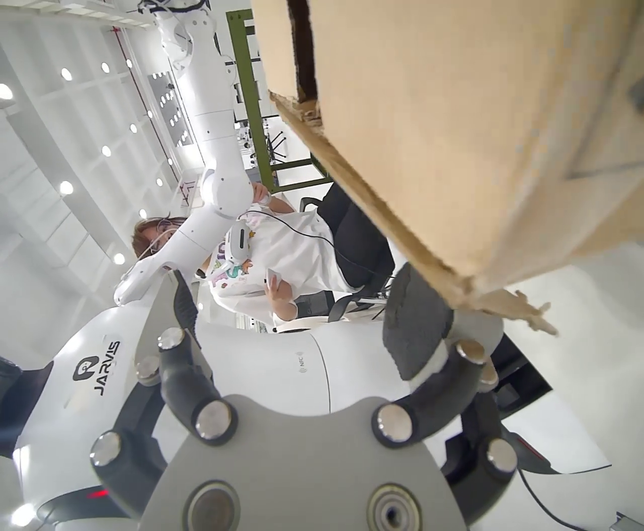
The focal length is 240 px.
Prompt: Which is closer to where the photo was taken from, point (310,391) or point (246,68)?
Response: Point (310,391), it seems.

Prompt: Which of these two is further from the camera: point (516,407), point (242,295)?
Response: point (242,295)

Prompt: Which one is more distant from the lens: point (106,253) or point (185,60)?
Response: I'd go with point (106,253).

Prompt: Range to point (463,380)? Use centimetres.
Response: Depth: 6.4 centimeters.

